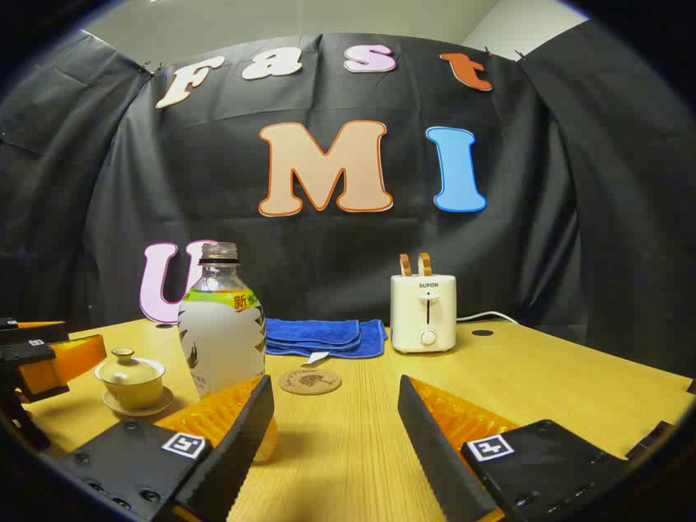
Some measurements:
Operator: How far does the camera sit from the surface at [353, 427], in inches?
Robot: 9.2 inches
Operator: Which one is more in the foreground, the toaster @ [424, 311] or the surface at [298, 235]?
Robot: the toaster @ [424, 311]
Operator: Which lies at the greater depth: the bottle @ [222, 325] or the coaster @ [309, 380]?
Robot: the coaster
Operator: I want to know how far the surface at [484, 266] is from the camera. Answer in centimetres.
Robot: 67.5 centimetres
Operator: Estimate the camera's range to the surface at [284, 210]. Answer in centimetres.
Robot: 71.2 centimetres
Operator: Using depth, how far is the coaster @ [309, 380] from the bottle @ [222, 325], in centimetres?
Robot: 27.9 centimetres
